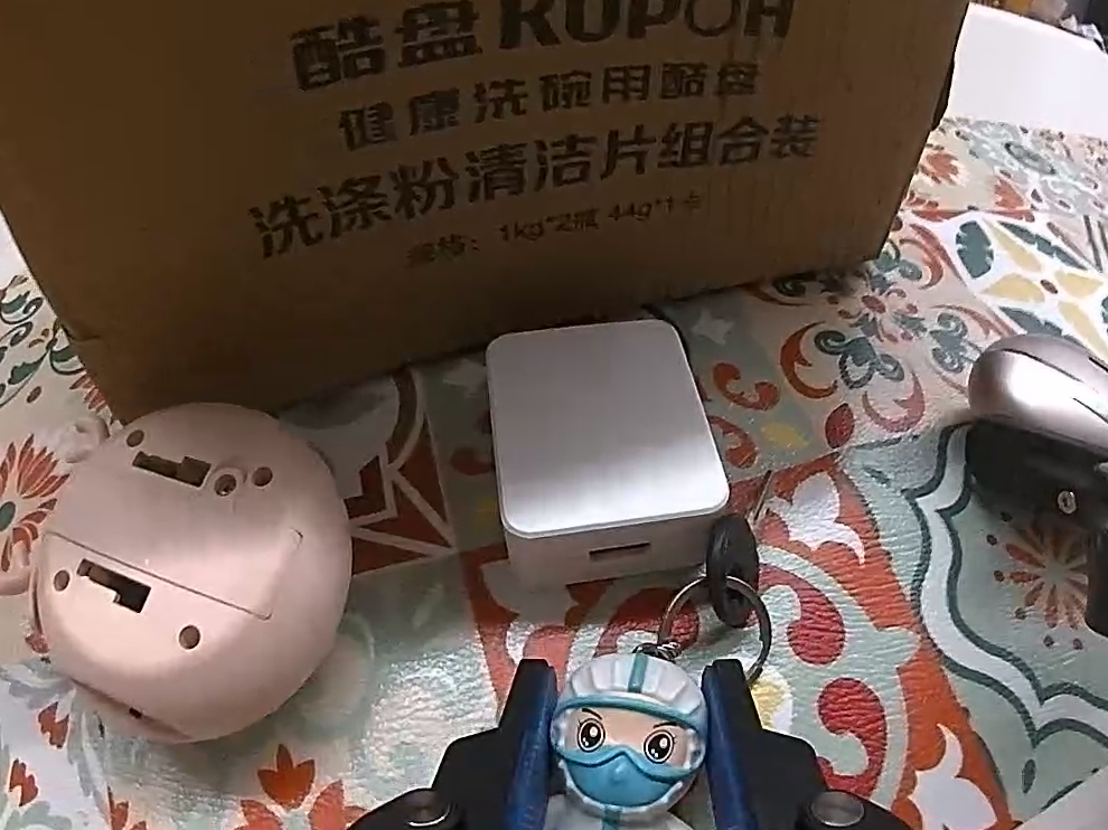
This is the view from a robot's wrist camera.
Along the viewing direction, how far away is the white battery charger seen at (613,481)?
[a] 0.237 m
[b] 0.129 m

b

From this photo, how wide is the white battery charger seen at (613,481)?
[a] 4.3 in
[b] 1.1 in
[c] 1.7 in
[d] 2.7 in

c

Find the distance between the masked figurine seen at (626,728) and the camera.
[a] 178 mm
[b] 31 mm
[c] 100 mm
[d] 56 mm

c

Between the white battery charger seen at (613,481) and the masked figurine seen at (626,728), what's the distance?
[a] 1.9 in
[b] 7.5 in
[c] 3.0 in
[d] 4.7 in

a

